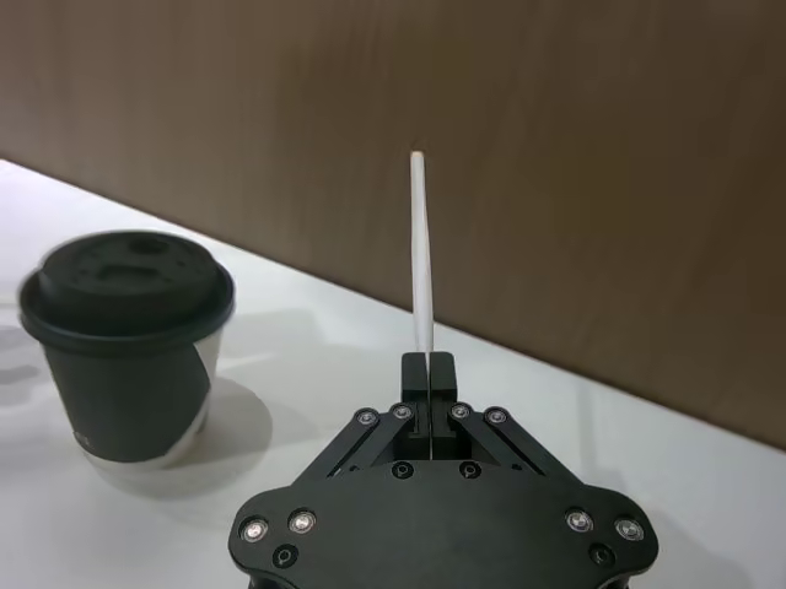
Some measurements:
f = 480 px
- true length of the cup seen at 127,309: 11.9 cm
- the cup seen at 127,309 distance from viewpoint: 20.2 cm
